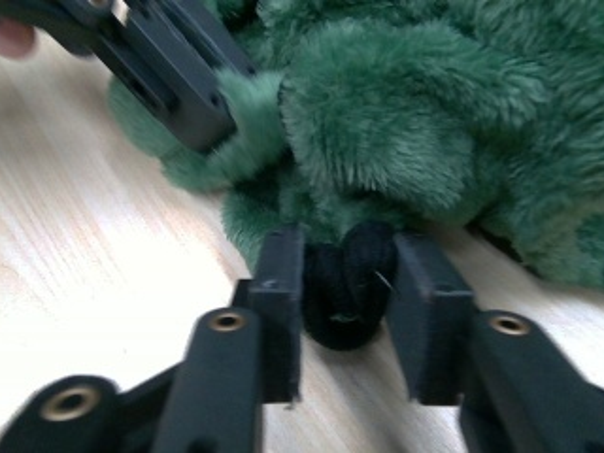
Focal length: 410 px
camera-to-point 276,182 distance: 0.129 m
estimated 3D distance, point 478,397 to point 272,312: 0.036 m
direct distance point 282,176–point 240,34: 0.053 m
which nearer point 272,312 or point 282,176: point 272,312
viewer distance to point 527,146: 0.100 m
